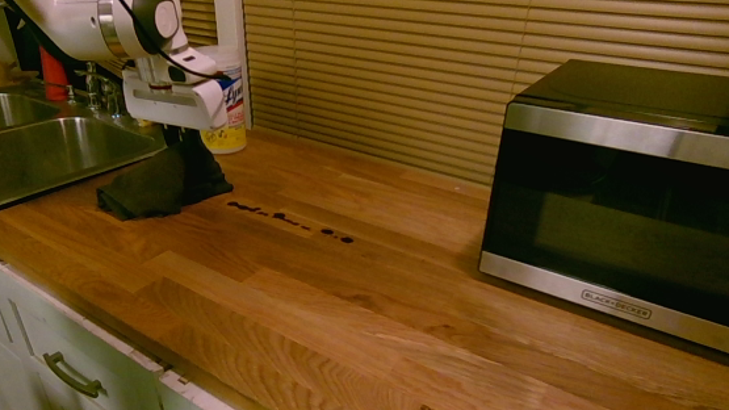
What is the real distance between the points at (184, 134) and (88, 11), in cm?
24.3
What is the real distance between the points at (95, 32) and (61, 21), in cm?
4.5
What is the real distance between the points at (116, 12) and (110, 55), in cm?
6.5
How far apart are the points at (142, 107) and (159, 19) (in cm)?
21.9
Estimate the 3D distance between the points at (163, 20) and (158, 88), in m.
0.14
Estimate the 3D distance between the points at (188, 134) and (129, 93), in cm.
12.7
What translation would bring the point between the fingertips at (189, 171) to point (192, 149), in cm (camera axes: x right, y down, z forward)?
1.5, -3.1, -4.3
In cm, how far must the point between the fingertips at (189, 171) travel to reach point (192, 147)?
5.8
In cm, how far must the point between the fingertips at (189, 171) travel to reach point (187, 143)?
6.5
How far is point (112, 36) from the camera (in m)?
0.67
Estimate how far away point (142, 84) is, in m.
0.85
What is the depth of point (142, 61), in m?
0.78
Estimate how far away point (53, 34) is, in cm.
67.6
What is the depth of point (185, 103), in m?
0.82
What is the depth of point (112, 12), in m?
0.66
